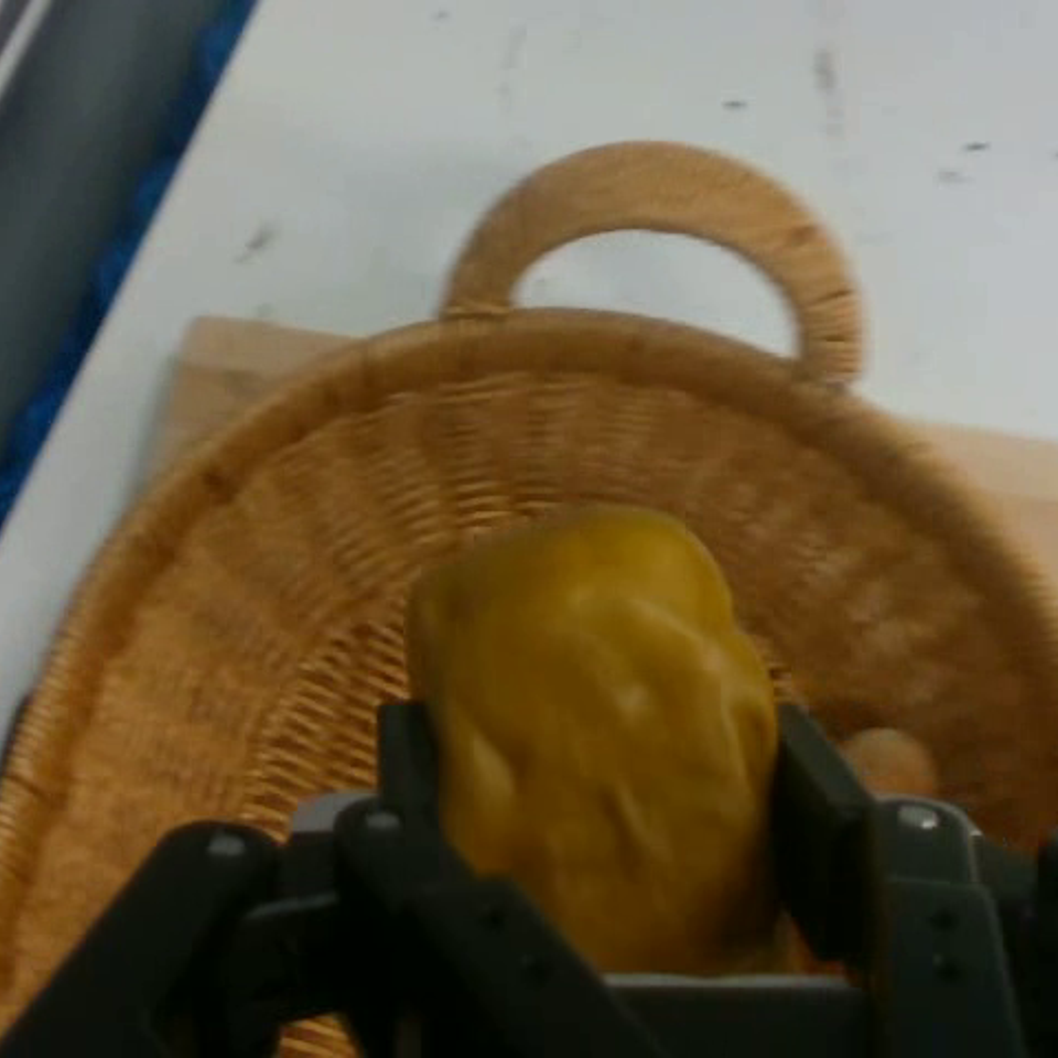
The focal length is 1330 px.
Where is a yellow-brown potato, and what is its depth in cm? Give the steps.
Pixel: (602, 728)
Endpoints: (442, 782), (777, 725)
Apparent size = sqrt((777 - 442)**2 + (782 - 725)**2) = 340 px
Physical size ~ 4.2 cm
Distance from the camera = focal length * physical size / apparent size = 1330 * 4.2 / 340 = 16.4 cm
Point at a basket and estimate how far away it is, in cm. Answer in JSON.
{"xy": [214, 662], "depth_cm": 37.8}
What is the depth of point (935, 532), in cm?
35.3
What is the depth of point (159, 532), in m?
0.351
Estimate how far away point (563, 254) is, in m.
0.470
